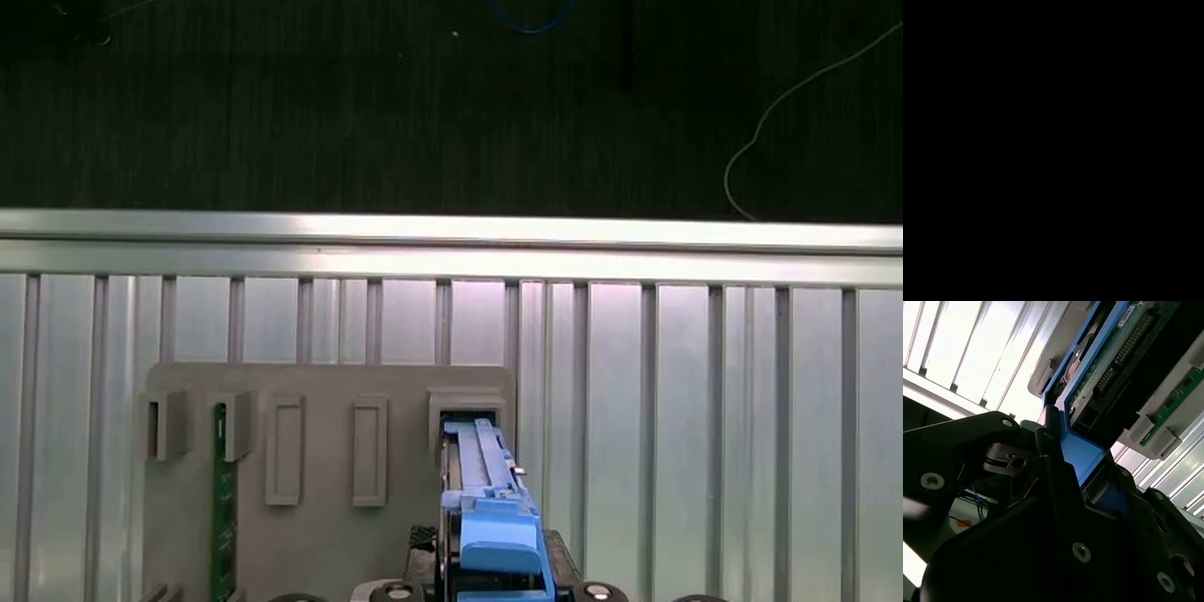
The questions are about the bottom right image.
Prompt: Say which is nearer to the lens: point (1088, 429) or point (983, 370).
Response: Point (1088, 429)

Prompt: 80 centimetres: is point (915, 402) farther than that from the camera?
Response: Yes

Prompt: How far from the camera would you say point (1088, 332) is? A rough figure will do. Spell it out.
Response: Twenty centimetres

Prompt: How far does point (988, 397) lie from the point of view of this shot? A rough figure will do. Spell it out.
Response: Thirty-two centimetres

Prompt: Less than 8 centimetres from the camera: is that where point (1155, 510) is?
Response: No

